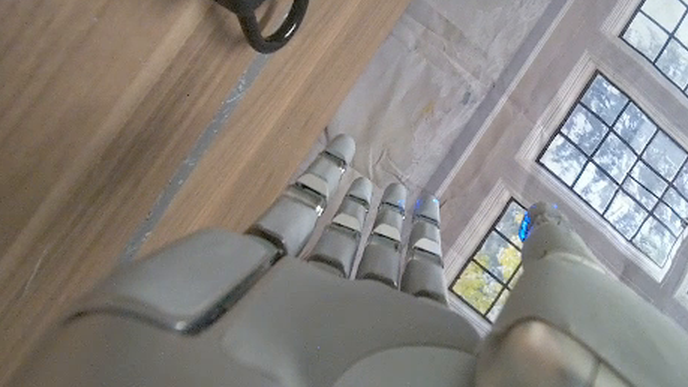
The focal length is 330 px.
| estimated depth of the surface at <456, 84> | 51.0 centimetres |
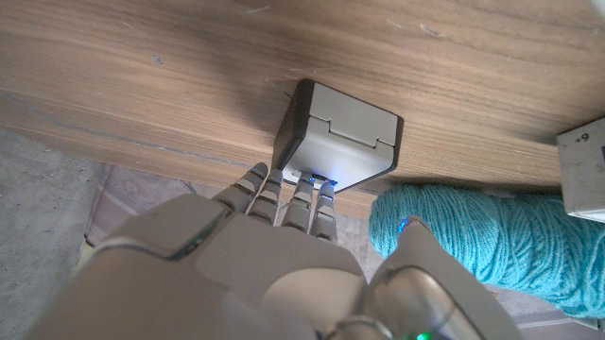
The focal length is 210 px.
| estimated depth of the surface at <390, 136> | 14.7 centimetres |
